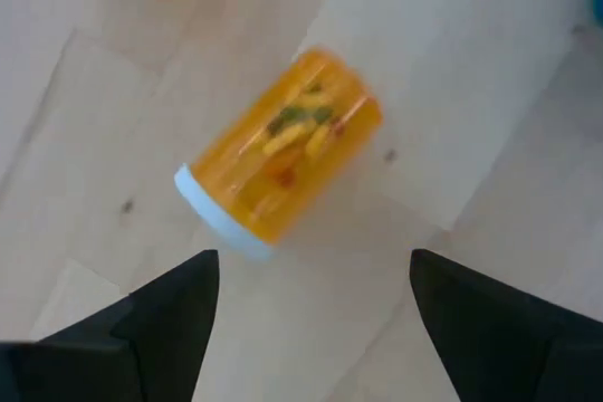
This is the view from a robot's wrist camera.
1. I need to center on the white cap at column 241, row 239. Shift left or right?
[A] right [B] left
B
